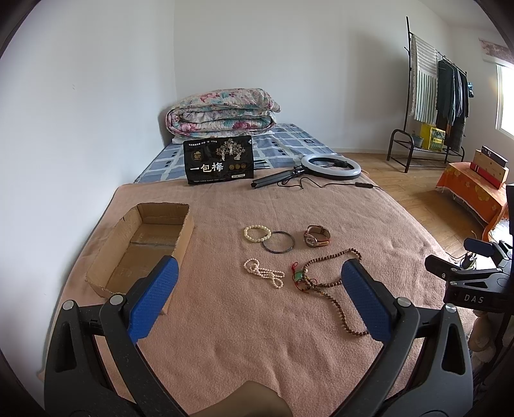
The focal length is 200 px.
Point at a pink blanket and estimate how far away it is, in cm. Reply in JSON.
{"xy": [229, 329], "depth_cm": 26.4}
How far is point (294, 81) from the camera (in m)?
1.52
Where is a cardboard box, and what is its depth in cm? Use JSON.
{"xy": [152, 230], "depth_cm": 45.3}
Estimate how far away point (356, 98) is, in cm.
164.5
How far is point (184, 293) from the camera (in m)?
0.32
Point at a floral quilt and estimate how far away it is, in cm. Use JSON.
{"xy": [236, 112], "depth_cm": 118.0}
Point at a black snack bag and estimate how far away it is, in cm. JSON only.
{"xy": [213, 159], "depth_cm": 64.8}
